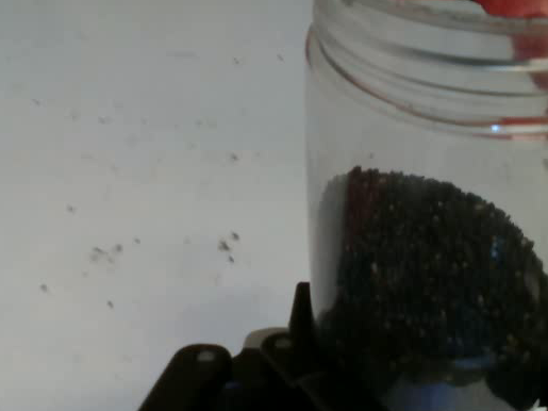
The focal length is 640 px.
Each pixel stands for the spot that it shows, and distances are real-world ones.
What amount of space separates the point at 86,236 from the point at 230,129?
14.7 cm

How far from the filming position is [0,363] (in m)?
0.33

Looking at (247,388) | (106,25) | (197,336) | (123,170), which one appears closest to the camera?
(247,388)

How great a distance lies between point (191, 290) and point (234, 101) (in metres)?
0.21

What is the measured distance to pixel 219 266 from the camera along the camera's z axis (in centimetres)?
37.5

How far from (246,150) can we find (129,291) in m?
0.15

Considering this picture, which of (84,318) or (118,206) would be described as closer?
(84,318)

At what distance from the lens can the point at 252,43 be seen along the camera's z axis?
60.9 centimetres

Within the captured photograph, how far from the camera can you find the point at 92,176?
1.468ft

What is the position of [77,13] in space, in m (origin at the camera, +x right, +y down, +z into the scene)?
(-0.202, -0.197, 0.668)

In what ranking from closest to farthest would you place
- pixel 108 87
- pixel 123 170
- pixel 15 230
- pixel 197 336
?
pixel 197 336 → pixel 15 230 → pixel 123 170 → pixel 108 87

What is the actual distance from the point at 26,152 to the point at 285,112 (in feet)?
0.64

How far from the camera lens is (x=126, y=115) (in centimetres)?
51.0

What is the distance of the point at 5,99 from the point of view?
53.2 centimetres

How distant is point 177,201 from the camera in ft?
1.39

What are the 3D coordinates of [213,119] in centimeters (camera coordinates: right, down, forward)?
(-4.7, -6.7, 50.3)

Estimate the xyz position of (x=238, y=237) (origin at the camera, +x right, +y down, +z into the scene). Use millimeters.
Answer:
(-22, 20, 394)

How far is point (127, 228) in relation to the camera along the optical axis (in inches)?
15.87

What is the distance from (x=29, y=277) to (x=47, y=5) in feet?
1.35

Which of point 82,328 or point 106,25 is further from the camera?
point 106,25

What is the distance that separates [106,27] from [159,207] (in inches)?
11.72

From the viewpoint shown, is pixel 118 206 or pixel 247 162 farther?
pixel 247 162

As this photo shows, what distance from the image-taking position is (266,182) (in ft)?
1.44
